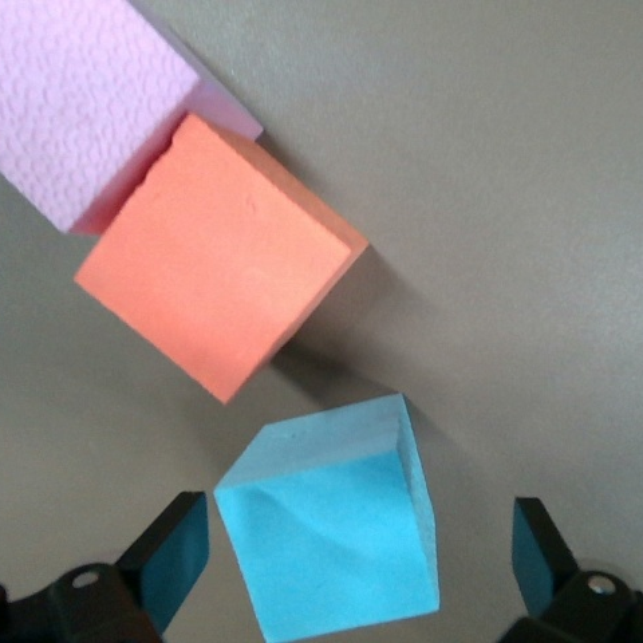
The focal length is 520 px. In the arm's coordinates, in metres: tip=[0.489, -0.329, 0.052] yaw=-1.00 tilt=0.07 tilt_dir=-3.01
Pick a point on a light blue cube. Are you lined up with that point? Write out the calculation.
Light blue cube: at (330, 529)
Going straight down, the gripper lands at: (361, 522)
Offset right in the picture ~ -0.010 m
Offset up in the picture ~ -0.003 m
Picture right, in the arm's axes = (cos(yaw), sin(yaw)) = (cos(-1.00), sin(-1.00)) = (0.540, -0.841)
Picture up, in the arm's axes = (-sin(yaw), cos(yaw)) = (0.841, 0.540)
Move = offset right * picture right + offset up * picture up = -0.010 * (0.540, -0.841) + (-0.003) * (0.841, 0.540) = (-0.008, 0.007) m
Target = tip + move = (0.489, -0.329) + (-0.008, 0.007) = (0.481, -0.322) m
Distance to move = sqrt((-0.008)**2 + 0.007**2) = 0.011 m
Lined up (within 0.02 m)? 0.011 < 0.02, so yes
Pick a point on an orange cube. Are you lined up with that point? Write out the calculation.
Orange cube: at (220, 253)
Going straight down, the gripper lands at: (361, 522)
Offset right in the picture ~ -0.039 m
Offset up in the picture ~ 0.086 m
Picture right, in the arm's axes = (cos(yaw), sin(yaw)) = (cos(-1.00), sin(-1.00)) = (0.540, -0.841)
Picture up, in the arm's axes = (-sin(yaw), cos(yaw)) = (0.841, 0.540)
Move = offset right * picture right + offset up * picture up = -0.039 * (0.540, -0.841) + 0.086 * (0.841, 0.540) = (0.051, 0.079) m
Target = tip + move = (0.489, -0.329) + (0.051, 0.079) = (0.540, -0.250) m
Distance to move = sqrt(0.051**2 + 0.079**2) = 0.094 m
Lined up (within 0.02 m)? 0.094 >= 0.02, so no
